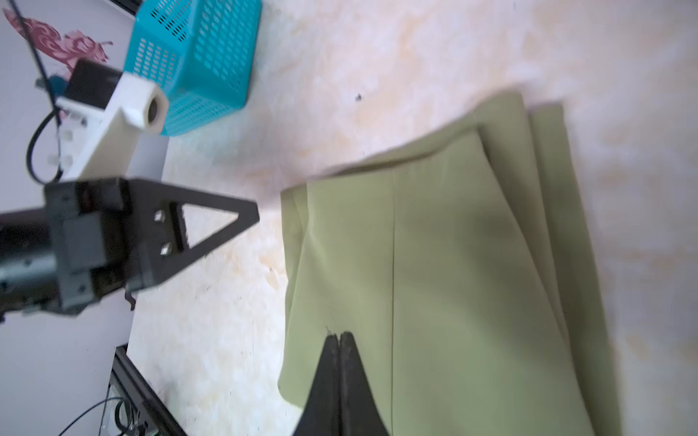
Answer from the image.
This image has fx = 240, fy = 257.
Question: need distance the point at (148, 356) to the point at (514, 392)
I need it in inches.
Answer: about 23 inches

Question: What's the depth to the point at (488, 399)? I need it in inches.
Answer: about 5 inches

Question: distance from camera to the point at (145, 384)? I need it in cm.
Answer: about 44 centimeters

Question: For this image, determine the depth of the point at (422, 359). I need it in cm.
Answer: about 15 centimeters

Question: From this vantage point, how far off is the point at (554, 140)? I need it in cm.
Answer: about 15 centimeters

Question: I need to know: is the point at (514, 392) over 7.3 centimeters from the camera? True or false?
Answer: true

